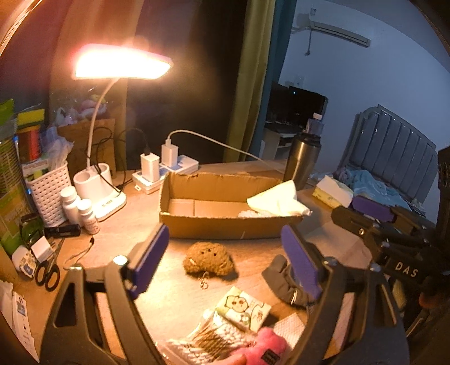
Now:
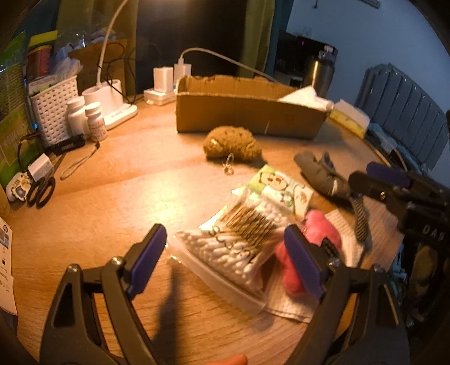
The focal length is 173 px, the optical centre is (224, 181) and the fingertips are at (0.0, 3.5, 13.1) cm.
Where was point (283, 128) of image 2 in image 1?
[260, 232]
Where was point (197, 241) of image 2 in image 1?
[177, 347]
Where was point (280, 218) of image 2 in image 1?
[235, 337]
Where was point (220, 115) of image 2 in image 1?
[199, 229]
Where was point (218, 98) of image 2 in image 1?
[196, 219]
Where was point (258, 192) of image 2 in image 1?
[222, 315]
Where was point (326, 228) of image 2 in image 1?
[271, 342]
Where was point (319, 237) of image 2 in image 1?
[264, 349]
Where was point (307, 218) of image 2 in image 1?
[258, 334]
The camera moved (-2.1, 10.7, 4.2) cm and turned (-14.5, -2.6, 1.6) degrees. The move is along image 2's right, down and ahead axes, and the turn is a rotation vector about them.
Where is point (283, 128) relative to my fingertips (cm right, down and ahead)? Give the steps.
In image 1: (260, 232)
Lens distortion: too large to triangulate
Depth ≈ 27.3 cm
Right of the camera ≈ 10.1 cm
Down from the camera ≈ -9.1 cm
From the fingertips = (right, down, depth) - fingertips = (10.1, -9.1, 27.3) - (0.0, 3.5, 13.1) = (10.1, -12.6, 14.2) cm
Would the fingertips close on that exact spot? no
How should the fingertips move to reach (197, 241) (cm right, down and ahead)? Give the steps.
In image 1: (177, 347)
Lens distortion: too large to triangulate
Depth ≈ 11.4 cm
Right of the camera ≈ -1.8 cm
Down from the camera ≈ 4.2 cm
From the fingertips = (right, down, depth) - fingertips = (-1.8, 4.2, 11.4) - (0.0, 3.5, 13.1) = (-1.8, 0.7, -1.7) cm
Would the fingertips close on that exact spot? yes
